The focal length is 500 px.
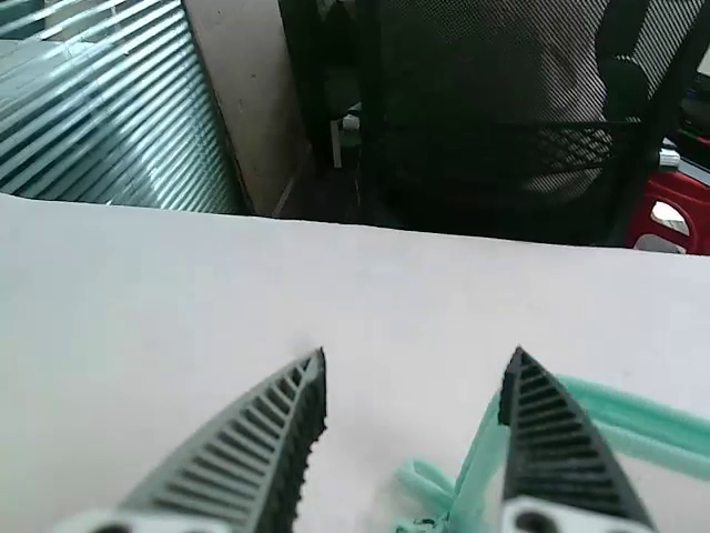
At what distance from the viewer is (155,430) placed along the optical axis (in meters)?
0.313

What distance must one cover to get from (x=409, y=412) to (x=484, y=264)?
0.141m

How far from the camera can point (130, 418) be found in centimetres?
32.1

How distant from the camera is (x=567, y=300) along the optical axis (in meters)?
0.358

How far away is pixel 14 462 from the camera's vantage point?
11.98 inches

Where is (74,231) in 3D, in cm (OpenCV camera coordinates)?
(-26.5, -3.5, 47.3)

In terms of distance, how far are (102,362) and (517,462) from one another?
336 millimetres

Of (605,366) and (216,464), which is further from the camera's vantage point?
(605,366)

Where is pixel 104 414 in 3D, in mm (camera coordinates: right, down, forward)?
(-162, 94, 325)

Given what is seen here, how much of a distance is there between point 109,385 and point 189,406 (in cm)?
6.3

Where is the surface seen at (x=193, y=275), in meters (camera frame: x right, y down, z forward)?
(-0.134, 0.006, 0.412)

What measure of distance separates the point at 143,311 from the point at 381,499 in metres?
0.232

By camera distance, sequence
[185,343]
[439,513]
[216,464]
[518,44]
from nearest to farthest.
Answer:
[216,464] < [439,513] < [185,343] < [518,44]

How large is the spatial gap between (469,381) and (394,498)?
0.286 ft

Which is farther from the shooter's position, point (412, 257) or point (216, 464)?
point (412, 257)

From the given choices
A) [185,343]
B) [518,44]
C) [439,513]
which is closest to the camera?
[439,513]

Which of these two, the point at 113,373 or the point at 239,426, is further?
the point at 113,373

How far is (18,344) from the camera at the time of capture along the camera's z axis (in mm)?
376

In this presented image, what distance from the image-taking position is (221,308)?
383 mm

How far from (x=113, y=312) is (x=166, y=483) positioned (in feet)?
1.129

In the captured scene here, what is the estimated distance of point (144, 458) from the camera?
0.300 m

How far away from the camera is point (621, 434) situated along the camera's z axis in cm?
28.7

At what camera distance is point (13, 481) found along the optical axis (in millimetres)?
295
